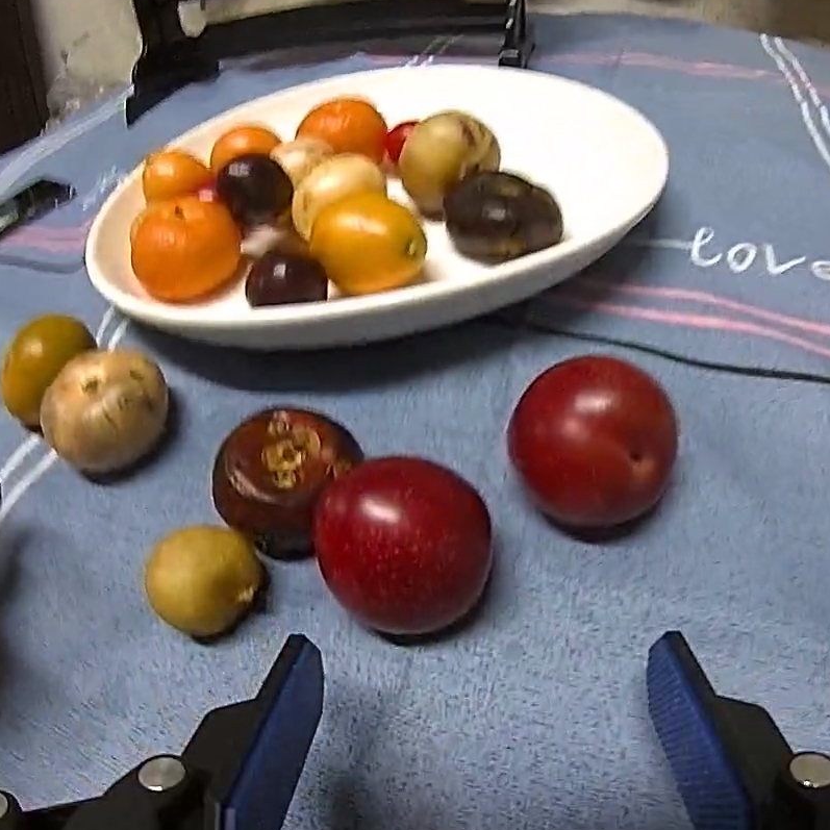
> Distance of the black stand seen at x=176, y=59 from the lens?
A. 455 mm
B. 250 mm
A
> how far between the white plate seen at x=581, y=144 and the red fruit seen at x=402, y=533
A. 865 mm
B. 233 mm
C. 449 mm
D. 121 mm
B
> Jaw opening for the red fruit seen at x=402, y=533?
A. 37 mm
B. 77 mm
A
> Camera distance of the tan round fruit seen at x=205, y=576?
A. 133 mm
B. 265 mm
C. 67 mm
A
